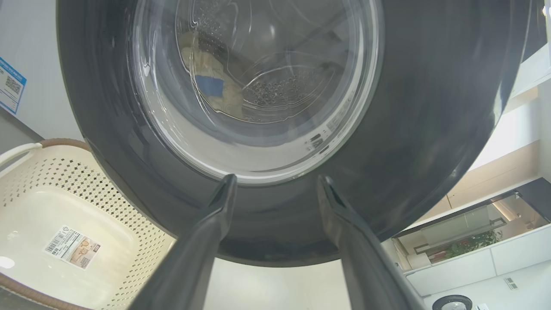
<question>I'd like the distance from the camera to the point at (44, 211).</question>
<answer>37 cm</answer>
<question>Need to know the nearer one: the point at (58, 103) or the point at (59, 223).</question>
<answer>the point at (58, 103)</answer>
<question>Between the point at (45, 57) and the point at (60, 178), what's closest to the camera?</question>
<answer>the point at (45, 57)</answer>
